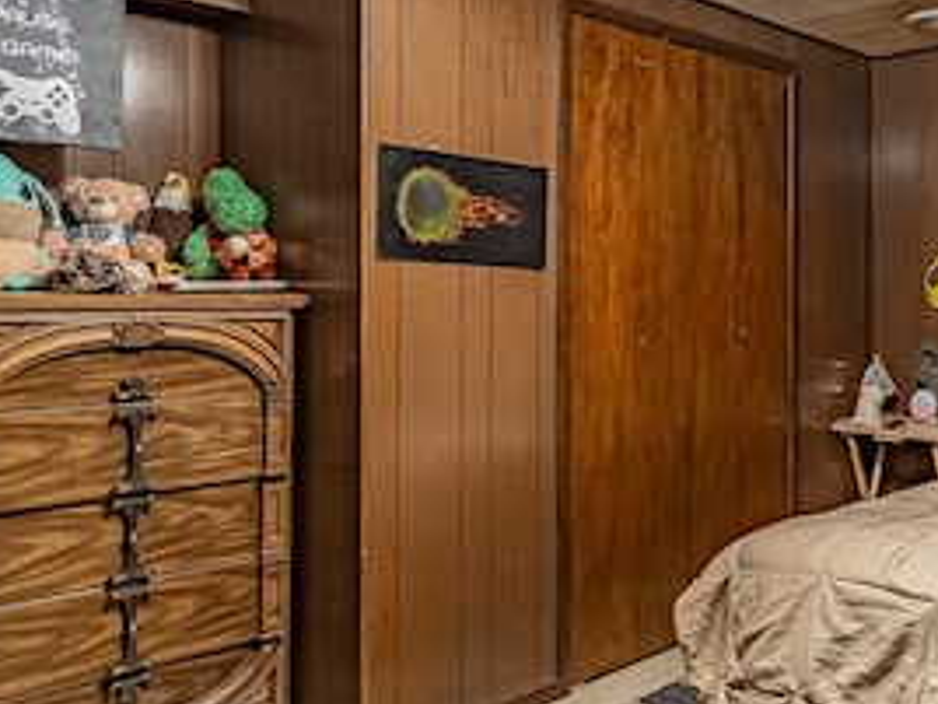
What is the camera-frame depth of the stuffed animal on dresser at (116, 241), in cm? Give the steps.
Edges: (48, 267), (171, 267)
Actual span across the view ≈ 29.8 cm
Apparent span = 171 − 48 = 123 px
Focal length ≈ 1040 px
Depth = focal length × actual span ÷ apparent span = 1040 × 29.8 ÷ 123 = 252.0 cm
